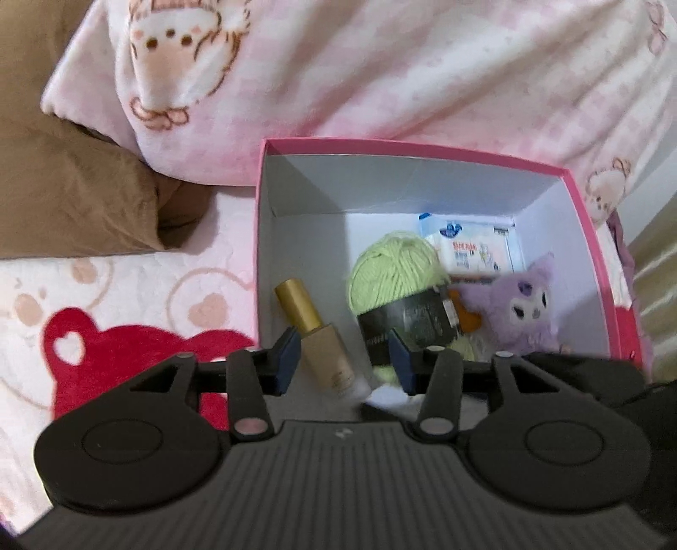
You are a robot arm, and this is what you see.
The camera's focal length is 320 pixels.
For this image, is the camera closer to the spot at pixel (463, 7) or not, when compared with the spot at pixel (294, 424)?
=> no
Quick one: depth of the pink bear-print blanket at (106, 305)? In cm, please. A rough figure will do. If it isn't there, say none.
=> 23
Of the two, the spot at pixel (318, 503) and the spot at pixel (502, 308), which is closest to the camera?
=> spot at pixel (318, 503)
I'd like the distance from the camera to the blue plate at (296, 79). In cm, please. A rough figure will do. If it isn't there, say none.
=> none
